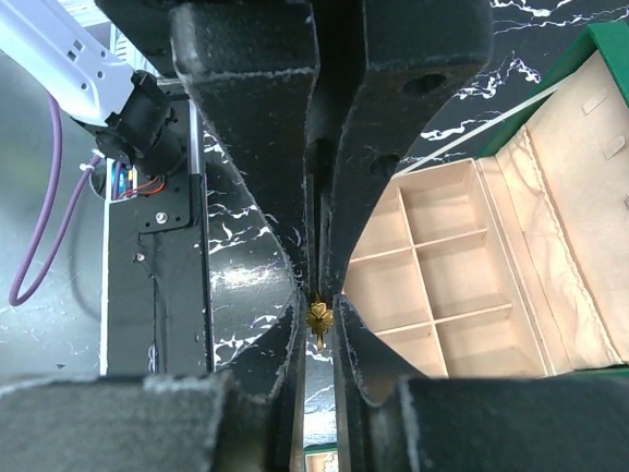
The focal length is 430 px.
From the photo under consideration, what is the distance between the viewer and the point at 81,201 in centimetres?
56.7

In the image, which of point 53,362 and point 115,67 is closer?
point 115,67

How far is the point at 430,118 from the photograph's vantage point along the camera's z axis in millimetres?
89

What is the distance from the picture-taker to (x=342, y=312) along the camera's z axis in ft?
0.396

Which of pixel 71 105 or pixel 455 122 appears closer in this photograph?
pixel 71 105

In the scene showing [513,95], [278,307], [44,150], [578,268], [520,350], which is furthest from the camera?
[44,150]

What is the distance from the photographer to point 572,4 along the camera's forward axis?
545 millimetres

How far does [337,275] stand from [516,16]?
1.872ft

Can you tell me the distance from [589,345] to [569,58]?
0.746ft

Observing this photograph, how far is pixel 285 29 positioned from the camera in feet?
0.213

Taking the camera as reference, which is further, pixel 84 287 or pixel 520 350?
pixel 84 287

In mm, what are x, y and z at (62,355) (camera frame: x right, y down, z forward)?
(-298, 142, 505)

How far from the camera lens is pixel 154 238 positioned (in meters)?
0.531

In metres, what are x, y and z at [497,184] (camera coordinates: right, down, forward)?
(0.186, -0.052, 0.428)

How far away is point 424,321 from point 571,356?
13.9 cm

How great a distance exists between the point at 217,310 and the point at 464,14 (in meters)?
0.465

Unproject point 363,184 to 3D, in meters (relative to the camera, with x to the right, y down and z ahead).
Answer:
(0.013, -0.013, 0.111)

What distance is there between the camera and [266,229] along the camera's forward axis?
515 mm

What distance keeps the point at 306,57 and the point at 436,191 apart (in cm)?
44.8

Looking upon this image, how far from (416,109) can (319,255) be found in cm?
6.1

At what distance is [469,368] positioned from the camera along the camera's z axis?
429mm

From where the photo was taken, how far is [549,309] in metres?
0.386

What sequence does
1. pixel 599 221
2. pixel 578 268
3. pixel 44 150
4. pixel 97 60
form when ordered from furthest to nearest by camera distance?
pixel 44 150 → pixel 97 60 → pixel 578 268 → pixel 599 221
